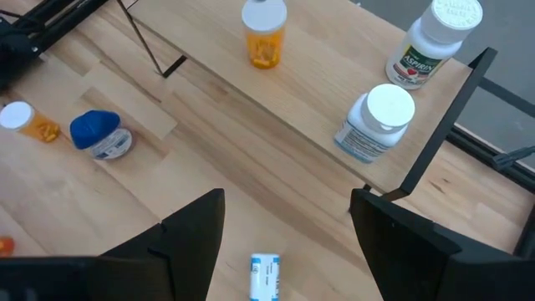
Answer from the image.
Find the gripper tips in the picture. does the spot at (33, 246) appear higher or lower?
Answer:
The spot at (33, 246) is lower in the picture.
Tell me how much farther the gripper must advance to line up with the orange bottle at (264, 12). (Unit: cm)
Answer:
The orange bottle at (264, 12): 20.3 centimetres.
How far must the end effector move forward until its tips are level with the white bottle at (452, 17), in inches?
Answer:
The white bottle at (452, 17): 6.5 inches.
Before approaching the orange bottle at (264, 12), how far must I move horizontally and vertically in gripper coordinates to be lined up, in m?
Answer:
Go 0.011 metres to the left and 0.091 metres up.
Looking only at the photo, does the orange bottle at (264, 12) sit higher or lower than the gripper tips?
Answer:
In the photo, the orange bottle at (264, 12) appears higher than the gripper tips.
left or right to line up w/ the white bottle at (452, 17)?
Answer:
It's right for the white bottle at (452, 17).
